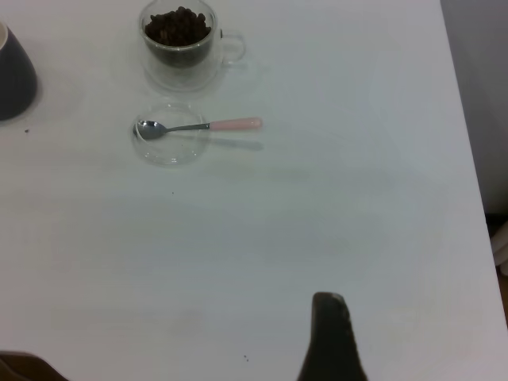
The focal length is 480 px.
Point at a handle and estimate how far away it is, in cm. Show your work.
Position in the image: (248, 123)
Endpoints: (209, 126), (261, 122)
Size in the image = sqrt((261 - 209)^2 + (126 - 122)^2) = 52 px
Actual size ≈ 6.0 cm
Depth = focal length * actual size / size in the image = 480 * 6.0 / 52 = 55.4 cm
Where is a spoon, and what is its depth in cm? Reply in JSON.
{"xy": [151, 130], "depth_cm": 54.7}
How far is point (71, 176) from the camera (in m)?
0.515
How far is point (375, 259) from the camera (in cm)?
48.5
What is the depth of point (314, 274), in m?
0.475
